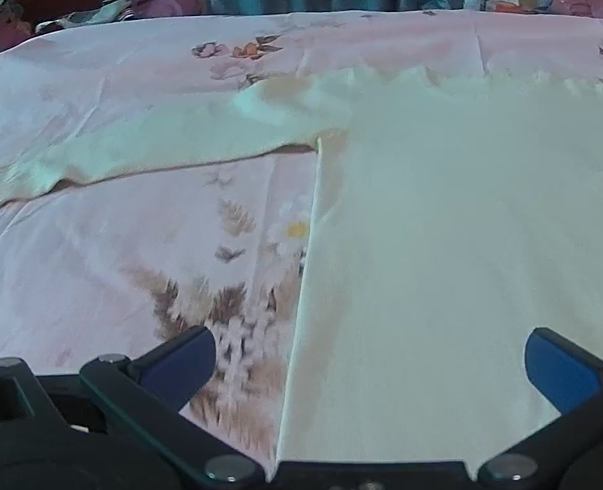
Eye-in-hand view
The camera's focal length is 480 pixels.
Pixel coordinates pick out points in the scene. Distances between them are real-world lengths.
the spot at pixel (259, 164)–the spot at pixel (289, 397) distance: 24.6 centimeters
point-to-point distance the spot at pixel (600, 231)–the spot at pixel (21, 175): 59.7 centimeters
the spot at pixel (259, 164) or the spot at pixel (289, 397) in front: the spot at pixel (289, 397)
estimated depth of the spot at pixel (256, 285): 35.7 centimeters
